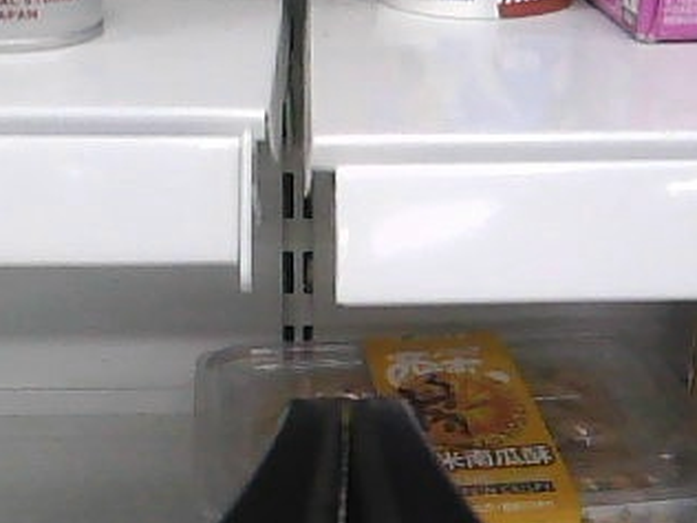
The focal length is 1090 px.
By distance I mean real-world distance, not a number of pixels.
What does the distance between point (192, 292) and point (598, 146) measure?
0.446 metres

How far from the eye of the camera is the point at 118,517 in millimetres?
596

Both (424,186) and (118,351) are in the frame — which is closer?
(424,186)

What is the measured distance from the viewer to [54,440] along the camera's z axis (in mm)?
660

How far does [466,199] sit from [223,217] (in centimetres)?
5.7

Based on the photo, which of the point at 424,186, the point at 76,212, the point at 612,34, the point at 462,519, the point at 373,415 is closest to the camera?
the point at 462,519

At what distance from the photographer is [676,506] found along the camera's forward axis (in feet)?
1.549

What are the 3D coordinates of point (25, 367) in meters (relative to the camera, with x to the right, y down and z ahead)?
(-0.198, 0.065, 0.672)

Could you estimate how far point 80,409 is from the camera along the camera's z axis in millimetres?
683

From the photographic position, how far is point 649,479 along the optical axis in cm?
47.9

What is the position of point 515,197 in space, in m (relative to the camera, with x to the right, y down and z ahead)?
(0.035, -0.013, 0.227)

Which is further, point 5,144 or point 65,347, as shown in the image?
point 65,347

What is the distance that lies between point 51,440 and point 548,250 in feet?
1.628

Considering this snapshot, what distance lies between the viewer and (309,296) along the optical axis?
0.656 meters

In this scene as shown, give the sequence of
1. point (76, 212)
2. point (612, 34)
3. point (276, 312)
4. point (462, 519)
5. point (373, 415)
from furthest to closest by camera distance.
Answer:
point (276, 312) > point (612, 34) > point (76, 212) > point (373, 415) > point (462, 519)

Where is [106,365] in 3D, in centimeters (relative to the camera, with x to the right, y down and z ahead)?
(-14.8, 6.4, 67.3)

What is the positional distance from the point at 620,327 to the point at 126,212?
0.467 meters

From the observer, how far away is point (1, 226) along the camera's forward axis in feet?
0.811

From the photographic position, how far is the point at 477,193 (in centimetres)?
22.6

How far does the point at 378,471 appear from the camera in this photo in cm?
9.9

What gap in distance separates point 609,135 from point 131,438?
486 millimetres

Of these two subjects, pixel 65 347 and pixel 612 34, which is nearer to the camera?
pixel 612 34

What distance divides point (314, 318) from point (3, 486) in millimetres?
200
